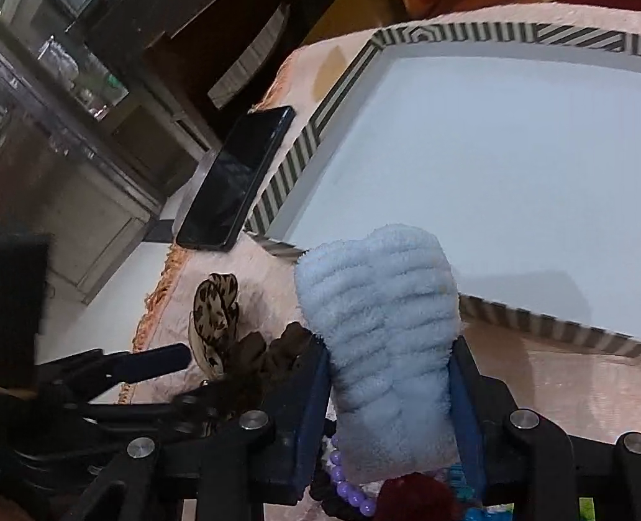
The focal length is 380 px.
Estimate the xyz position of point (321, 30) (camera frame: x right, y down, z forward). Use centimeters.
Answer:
(-0.9, -31.4, 45.9)

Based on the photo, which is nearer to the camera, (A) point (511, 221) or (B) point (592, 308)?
(B) point (592, 308)

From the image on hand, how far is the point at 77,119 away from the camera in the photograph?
1537mm

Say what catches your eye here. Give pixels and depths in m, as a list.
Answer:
- pale blue fluffy scrunchie (386, 343): 0.106 m

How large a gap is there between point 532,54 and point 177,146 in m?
2.044

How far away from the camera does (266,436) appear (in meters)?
0.074

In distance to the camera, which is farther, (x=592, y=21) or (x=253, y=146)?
(x=253, y=146)

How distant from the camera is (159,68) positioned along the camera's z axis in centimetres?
38.3

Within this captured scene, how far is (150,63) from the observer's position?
1.225ft

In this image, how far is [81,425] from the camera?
123 mm

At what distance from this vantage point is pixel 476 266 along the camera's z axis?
7.80 inches

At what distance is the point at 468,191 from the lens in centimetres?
22.1

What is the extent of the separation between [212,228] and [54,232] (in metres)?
2.059

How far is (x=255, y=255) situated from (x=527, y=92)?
9.43 inches

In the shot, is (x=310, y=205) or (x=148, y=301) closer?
(x=310, y=205)

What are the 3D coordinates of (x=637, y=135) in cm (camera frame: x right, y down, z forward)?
(20.1, -8.1, 17.4)

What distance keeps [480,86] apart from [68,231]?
2234mm

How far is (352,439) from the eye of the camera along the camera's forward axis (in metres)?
0.107
